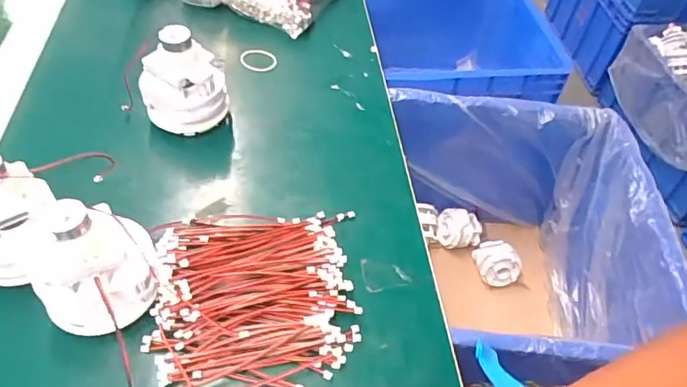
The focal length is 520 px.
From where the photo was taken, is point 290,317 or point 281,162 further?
point 281,162

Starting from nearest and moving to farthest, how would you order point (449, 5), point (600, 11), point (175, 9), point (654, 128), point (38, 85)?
point (38, 85)
point (175, 9)
point (449, 5)
point (654, 128)
point (600, 11)

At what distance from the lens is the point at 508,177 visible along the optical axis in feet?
2.900

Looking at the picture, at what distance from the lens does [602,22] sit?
1760 millimetres

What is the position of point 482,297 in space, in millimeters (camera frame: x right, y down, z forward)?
(243, 182, 911)

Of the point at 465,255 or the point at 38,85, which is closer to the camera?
the point at 38,85

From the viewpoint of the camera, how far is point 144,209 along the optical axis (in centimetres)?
40.3

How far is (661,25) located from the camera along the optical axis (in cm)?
152.8

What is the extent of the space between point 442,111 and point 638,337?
0.406 metres

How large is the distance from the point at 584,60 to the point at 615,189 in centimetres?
126.8

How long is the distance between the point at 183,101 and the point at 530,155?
0.601m

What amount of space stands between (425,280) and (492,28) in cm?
111.0

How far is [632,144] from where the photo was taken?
73.5 centimetres

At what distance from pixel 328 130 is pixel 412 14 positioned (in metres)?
0.864

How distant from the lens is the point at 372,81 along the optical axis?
53.7 cm

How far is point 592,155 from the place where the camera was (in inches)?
31.85

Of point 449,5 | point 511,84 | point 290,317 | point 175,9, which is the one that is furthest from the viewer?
point 449,5

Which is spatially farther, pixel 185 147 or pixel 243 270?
pixel 185 147

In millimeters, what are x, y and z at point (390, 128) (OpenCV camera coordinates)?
(44, -59, 481)

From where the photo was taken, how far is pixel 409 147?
33.83 inches

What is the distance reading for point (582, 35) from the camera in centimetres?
188.1

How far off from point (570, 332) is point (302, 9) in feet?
2.033

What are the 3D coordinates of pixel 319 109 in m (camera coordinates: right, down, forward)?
(-0.022, -0.079, 0.491)
